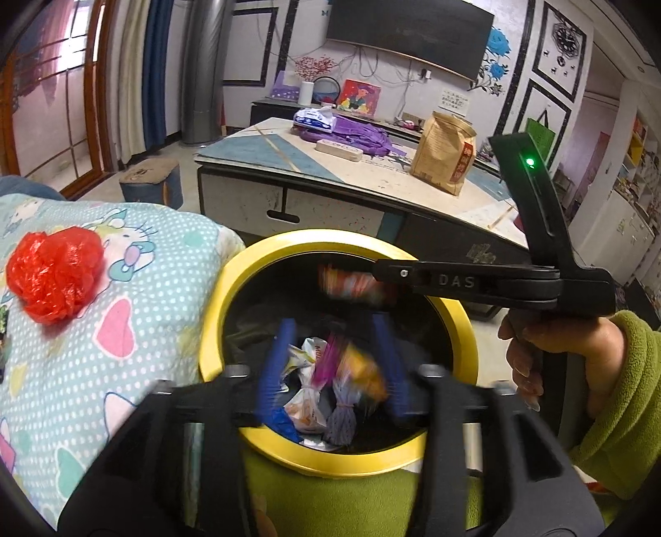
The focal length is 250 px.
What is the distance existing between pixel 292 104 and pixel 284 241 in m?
1.71

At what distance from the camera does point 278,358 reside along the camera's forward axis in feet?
0.31

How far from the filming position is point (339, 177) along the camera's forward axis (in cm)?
67.5

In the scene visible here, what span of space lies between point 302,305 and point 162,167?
113.7 centimetres

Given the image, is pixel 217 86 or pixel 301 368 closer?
pixel 301 368

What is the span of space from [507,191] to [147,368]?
150.0 cm

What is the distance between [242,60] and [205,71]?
0.37 m

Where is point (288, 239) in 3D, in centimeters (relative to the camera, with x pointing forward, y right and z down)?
(29.3, -4.9, -2.7)

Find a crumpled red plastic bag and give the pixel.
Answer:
[54,273]

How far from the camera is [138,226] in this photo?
17.9 cm

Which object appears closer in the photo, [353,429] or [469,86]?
[353,429]

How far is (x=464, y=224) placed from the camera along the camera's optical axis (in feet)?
2.12

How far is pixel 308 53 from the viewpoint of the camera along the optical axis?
1549mm

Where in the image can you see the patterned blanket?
(124, 314)

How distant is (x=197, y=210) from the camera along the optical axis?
1164 mm

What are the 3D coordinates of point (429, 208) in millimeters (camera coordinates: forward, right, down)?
(648, 269, -150)

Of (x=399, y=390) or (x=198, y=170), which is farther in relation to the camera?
(x=198, y=170)

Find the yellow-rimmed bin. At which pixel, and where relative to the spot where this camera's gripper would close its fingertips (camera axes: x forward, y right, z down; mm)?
(231,281), offset (105, -96, -17)

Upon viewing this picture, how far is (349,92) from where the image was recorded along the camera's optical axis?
1.72 metres

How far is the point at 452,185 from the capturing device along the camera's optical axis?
0.75m
